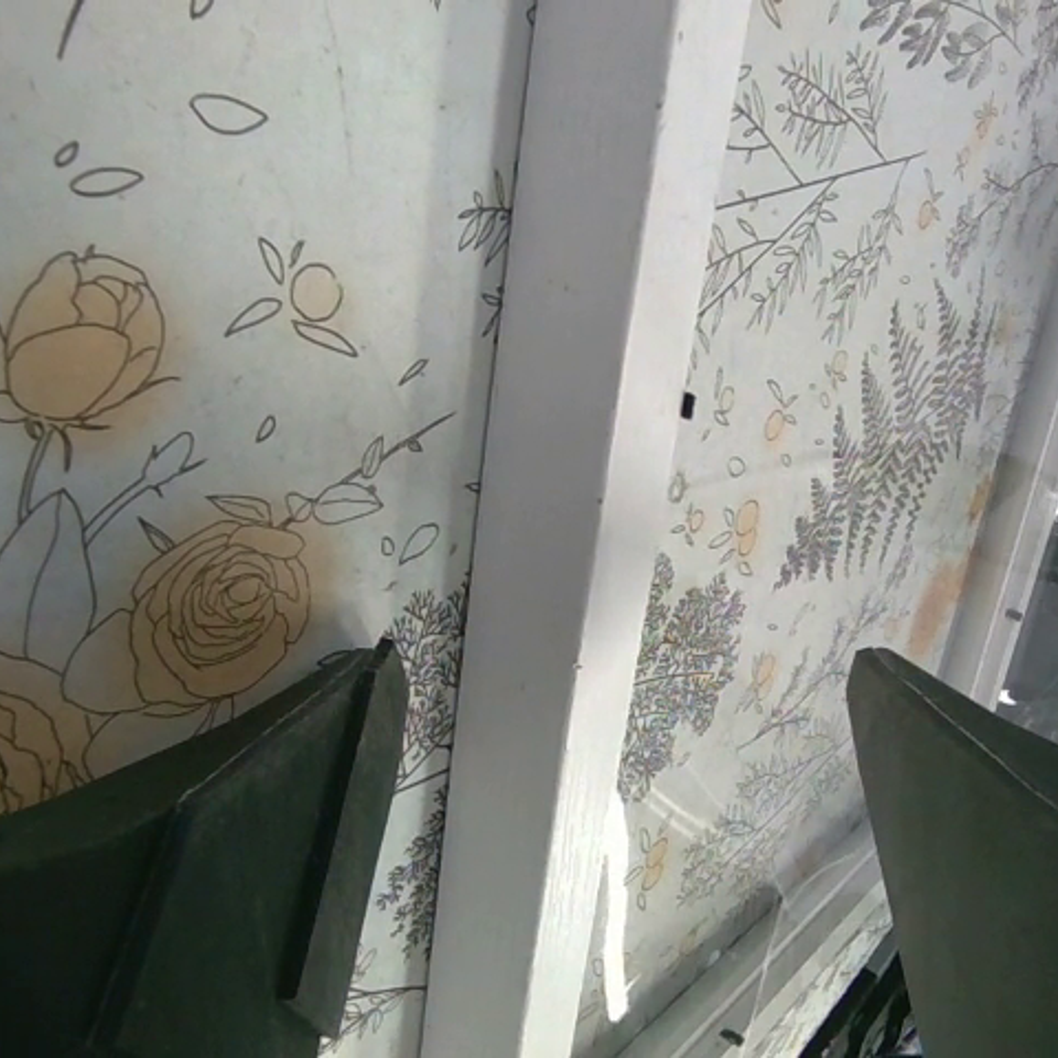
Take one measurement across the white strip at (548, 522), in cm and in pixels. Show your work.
Physical size ≈ 3.0 cm
Opposite edges: (478, 511), (657, 540)
Apparent size = √((657 - 478)² + (540 - 511)²) = 181 px
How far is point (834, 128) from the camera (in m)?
0.215
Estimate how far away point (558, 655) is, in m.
0.154
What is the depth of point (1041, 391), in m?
0.405
